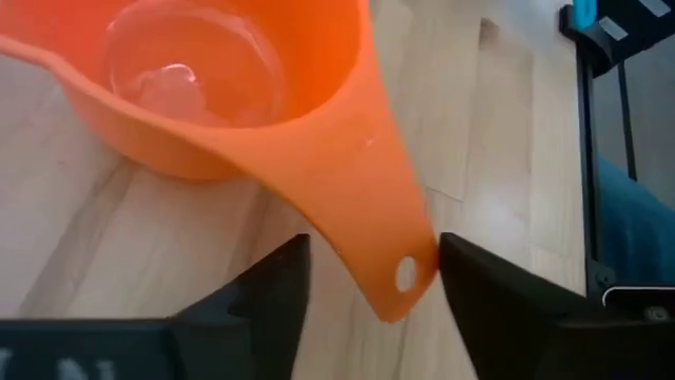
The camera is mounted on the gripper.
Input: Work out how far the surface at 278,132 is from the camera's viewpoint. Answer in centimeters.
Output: 6.7 cm.
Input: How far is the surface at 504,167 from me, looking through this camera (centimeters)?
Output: 18.2 cm.
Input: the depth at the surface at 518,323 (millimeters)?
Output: 64 mm.
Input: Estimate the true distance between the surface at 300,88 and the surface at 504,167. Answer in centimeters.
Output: 12.2 cm.
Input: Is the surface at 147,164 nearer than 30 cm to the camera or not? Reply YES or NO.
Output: YES.
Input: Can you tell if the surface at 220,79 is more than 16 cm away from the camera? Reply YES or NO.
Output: NO.
